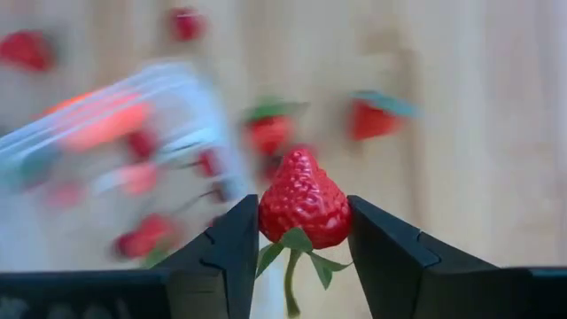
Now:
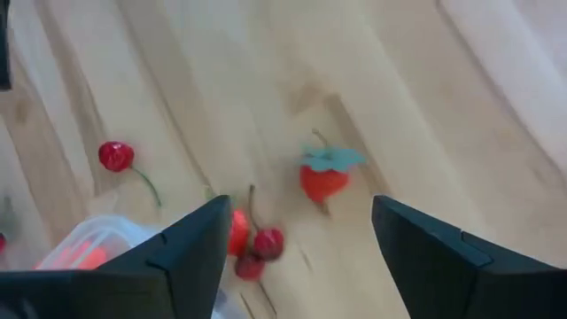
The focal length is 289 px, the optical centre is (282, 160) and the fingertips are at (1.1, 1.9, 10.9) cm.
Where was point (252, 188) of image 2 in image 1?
[307, 104]
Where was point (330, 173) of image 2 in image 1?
[380, 115]
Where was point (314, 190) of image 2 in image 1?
[360, 126]
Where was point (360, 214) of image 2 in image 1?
[389, 164]
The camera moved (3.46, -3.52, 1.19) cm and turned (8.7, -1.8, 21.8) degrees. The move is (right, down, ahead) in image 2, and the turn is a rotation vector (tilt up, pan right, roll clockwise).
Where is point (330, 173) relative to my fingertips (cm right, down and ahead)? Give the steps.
Same point in image 1: (380, 115)
Lens distortion: small
Without the rotation = (380, 115) rotated by (-8.7, 1.8, -21.8) degrees = (372, 124)
Shift in y = 124 − 173 = -49 px
Pixels from centre = 124 − 160 = -36 px
Depth = (focal length × move down − pixels from centre × move ahead) / shift = (289 × (-3.52) − (-36) × 1.19) / (-49) = (-1017.28 − (-42.84)) / (-49) = -974.44 / (-49) = 19.9 cm
Right of the camera = (x − centre x) × depth / focal length = (330 − 282) × 19.9 / 289 = 3.3 cm
Down from the camera = (y − centre y) × depth / focal length = (173 − 160) × 19.9 / 289 = 0.9 cm
Offset = (right, down, depth) − fingertips = (3.3, 0.9, 19.9) − (1.1, 1.9, 10.9) = (2.2, -1.0, 9.0) cm
Between the fingers? no
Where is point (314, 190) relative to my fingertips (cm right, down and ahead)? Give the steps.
Same point in image 1: (360, 126)
Lens distortion: small
Without the rotation = (360, 126) rotated by (-8.7, 1.8, -21.8) degrees = (359, 141)
Shift in y = 141 − 190 = -49 px
Pixels from centre = 141 − 160 = -19 px
Depth = (focal length × move down − pixels from centre × move ahead) / shift = (289 × (-3.52) − (-19) × 1.19) / (-49) = (-1017.28 − (-22.61)) / (-49) = -994.67 / (-49) = 20.3 cm
Right of the camera = (x − centre x) × depth / focal length = (314 − 282) × 20.3 / 289 = 2.2 cm
Down from the camera = (y − centre y) × depth / focal length = (190 − 160) × 20.3 / 289 = 2.1 cm
Offset = (right, down, depth) − fingertips = (2.2, 2.1, 20.3) − (1.1, 1.9, 10.9) = (1.1, 0.2, 9.4) cm
Between the fingers? no
